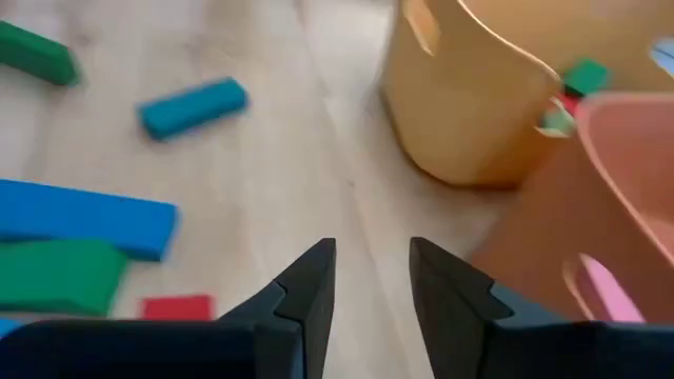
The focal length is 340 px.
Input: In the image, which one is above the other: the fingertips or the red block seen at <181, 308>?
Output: In the image, the fingertips are above the red block seen at <181, 308>.
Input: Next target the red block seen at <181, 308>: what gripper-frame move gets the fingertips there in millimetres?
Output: 80 mm left, 45 mm down and 25 mm forward in the hand's frame.
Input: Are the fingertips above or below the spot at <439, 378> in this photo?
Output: In the photo, the fingertips are above the spot at <439, 378>.
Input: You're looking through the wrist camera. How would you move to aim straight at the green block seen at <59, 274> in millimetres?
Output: Translate 135 mm left and 32 mm down.
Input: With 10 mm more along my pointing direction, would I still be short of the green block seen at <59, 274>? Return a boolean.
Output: true
